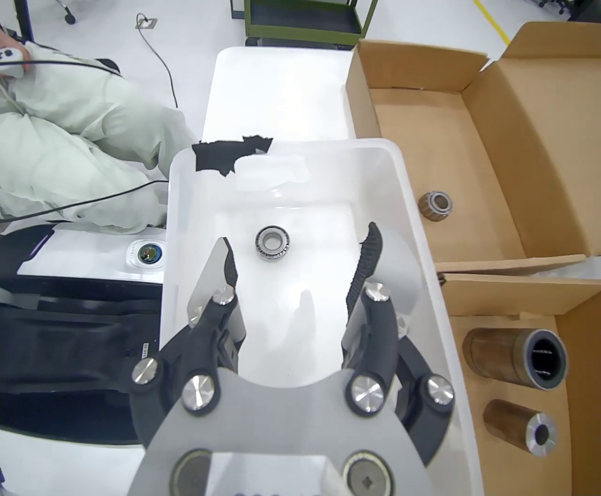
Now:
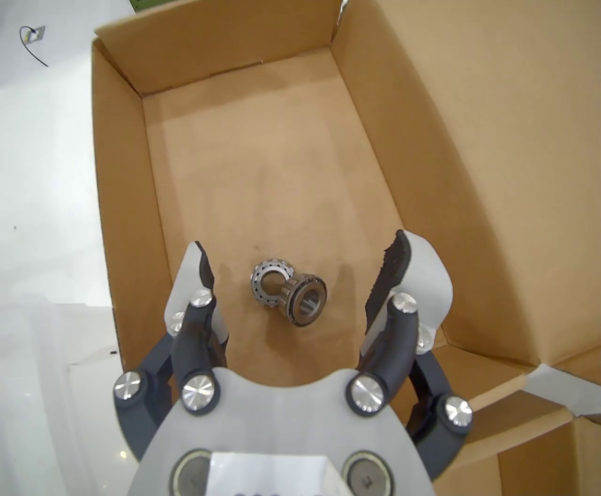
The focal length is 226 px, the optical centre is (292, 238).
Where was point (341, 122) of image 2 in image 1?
[467, 133]
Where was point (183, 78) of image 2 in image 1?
[377, 84]
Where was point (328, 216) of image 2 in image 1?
[461, 179]
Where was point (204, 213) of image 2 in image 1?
hidden
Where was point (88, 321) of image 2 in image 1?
[308, 202]
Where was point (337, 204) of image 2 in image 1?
[466, 174]
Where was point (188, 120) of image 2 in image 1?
[378, 107]
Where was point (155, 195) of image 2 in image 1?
hidden
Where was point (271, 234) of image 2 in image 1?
[429, 180]
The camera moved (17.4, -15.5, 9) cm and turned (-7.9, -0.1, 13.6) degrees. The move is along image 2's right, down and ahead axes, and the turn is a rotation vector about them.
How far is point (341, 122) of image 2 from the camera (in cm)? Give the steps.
Same point in image 1: (467, 133)
Lens distortion: too large to triangulate
Estimated depth ≈ 20.3 cm
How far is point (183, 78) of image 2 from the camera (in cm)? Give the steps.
Same point in image 1: (377, 84)
Lens distortion: too large to triangulate
Estimated depth ≈ 21.0 cm
